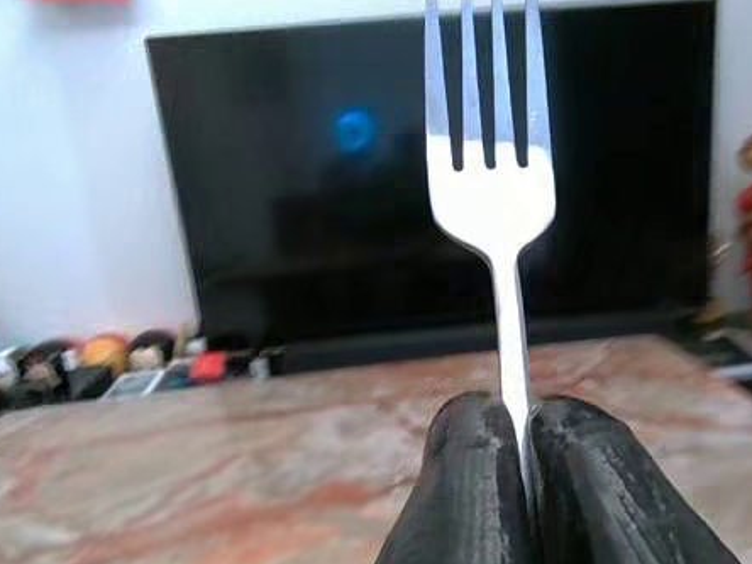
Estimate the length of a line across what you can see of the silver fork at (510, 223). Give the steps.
Physical size ≈ 1.9 cm
Endpoints: (442, 229), (550, 220)
Apparent size = √((550 − 442)² + (229 − 220)²) = 108 px
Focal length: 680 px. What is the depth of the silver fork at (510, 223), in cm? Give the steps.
Distance from the camera = focal length × physical size / apparent size = 680 × 1.9 / 108 = 12.0 cm
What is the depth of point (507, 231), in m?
0.120
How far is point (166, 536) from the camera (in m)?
0.537
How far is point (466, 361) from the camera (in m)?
0.895
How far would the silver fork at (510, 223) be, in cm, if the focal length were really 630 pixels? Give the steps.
Distance from the camera = focal length × physical size / apparent size = 630 × 1.9 / 108 = 11.1 cm
